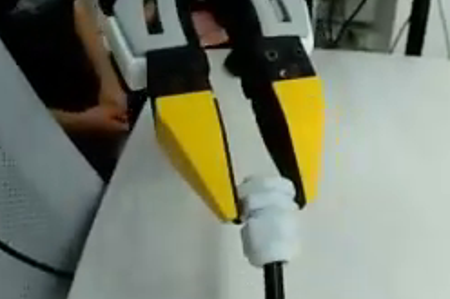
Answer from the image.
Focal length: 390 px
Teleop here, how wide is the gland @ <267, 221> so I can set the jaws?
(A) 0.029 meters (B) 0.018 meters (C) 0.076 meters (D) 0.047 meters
(B)
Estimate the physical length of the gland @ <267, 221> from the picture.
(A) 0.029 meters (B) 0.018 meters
(A)
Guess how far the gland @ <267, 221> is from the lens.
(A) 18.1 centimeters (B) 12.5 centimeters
(B)
